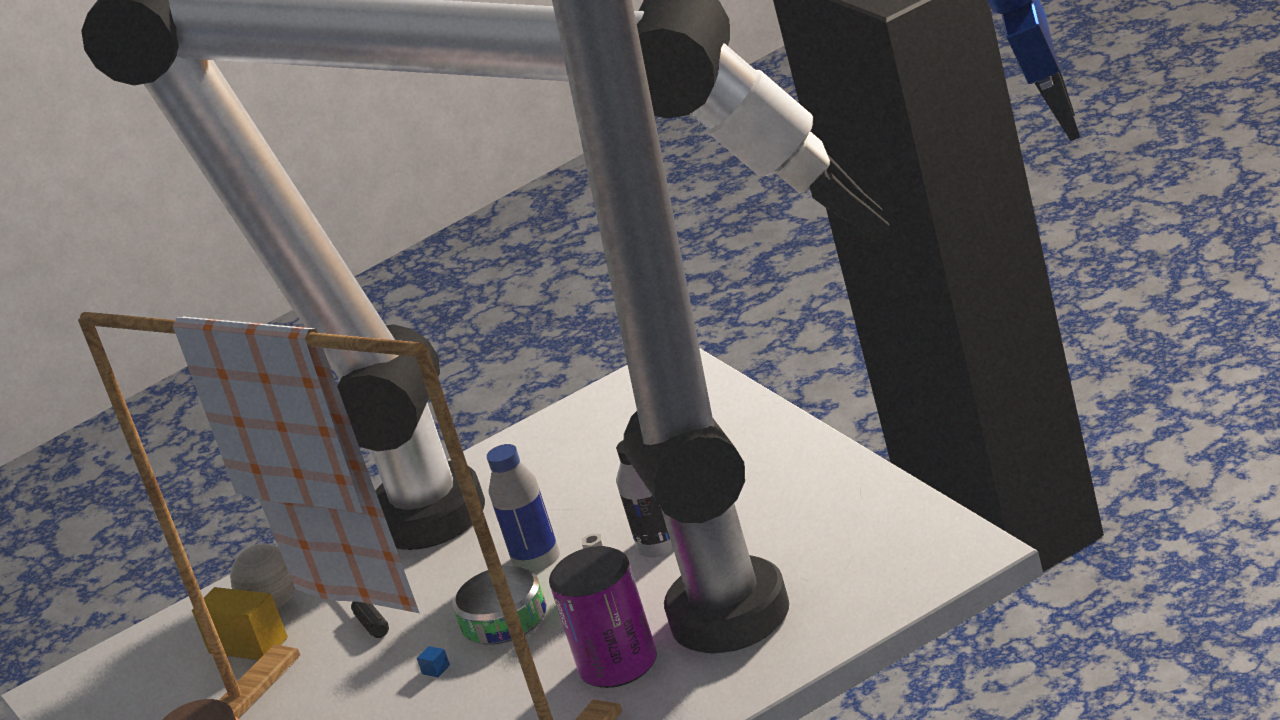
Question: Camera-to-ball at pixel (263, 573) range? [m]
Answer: 2.89 metres

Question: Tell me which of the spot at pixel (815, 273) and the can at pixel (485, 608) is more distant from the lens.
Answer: the spot at pixel (815, 273)

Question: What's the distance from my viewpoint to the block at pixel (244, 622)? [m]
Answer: 2.84 metres

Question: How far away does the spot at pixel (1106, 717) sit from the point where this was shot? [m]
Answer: 3.94 metres

